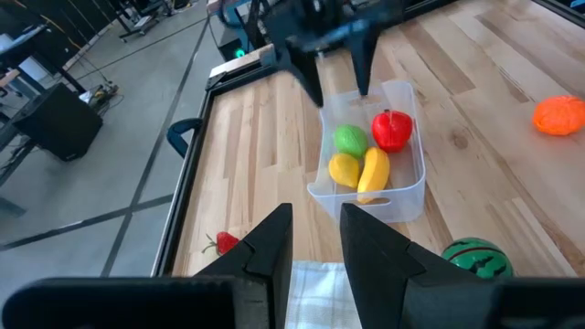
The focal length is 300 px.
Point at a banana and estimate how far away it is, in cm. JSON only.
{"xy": [377, 165], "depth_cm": 40.1}
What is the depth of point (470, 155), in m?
0.41
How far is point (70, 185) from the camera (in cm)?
300.4
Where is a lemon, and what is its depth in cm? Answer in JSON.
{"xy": [344, 165], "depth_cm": 42.5}
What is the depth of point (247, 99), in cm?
76.1
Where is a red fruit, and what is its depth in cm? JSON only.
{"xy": [393, 122], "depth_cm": 40.8}
